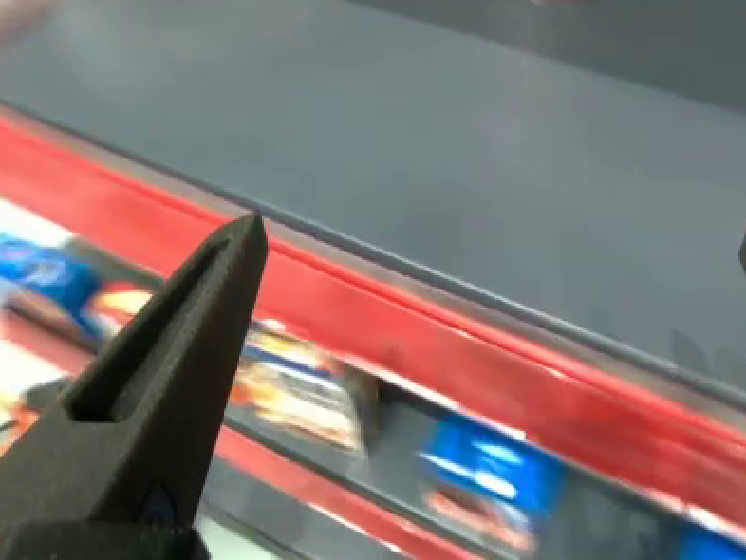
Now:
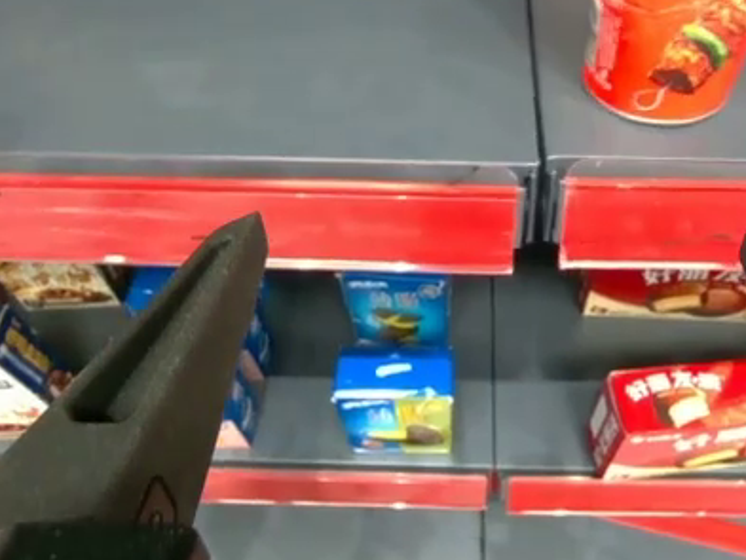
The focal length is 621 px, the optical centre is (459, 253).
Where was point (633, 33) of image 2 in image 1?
out of view
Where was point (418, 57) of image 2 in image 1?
out of view
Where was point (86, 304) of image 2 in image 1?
hidden
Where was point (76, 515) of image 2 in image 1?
on the gripper
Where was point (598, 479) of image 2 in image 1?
out of view
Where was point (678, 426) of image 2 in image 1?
out of view
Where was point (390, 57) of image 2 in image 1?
out of view
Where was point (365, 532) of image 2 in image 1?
out of view
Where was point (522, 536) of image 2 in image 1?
out of view
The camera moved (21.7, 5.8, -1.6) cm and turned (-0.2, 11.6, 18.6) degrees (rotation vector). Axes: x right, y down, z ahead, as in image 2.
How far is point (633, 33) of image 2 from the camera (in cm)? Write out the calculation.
Match in image 1: out of view, so can't triangulate
Depth by eye ≈ 24.7 cm
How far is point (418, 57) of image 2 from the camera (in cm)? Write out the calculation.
Match in image 1: out of view, so can't triangulate
Depth by eye ≈ 32.5 cm
